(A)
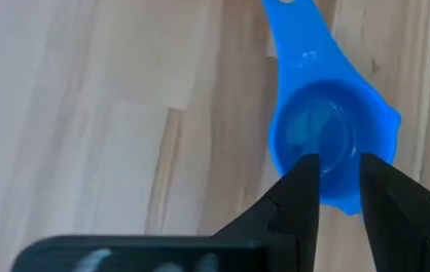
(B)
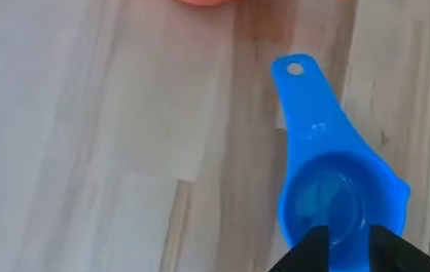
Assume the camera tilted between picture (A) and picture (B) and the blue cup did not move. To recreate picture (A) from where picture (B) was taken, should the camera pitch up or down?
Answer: Down
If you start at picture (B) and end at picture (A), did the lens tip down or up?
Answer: Down
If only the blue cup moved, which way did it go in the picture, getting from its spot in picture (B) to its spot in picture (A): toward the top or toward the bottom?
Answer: Toward the top
